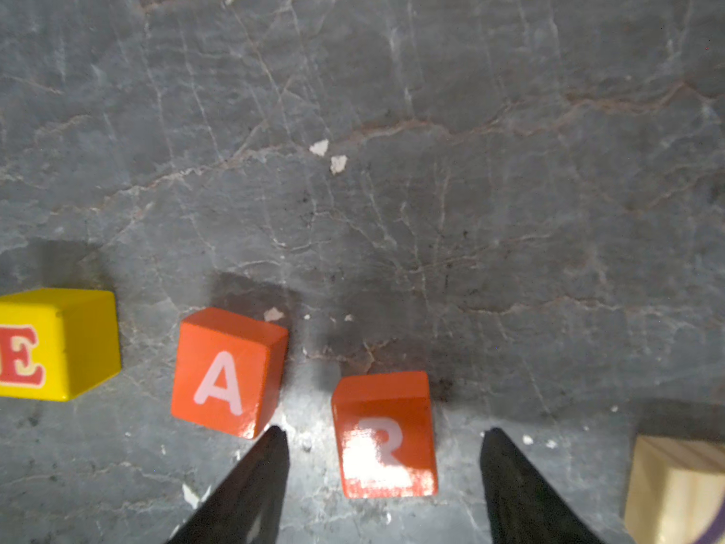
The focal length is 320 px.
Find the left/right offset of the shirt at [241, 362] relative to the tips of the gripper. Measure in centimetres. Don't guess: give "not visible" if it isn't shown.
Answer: not visible
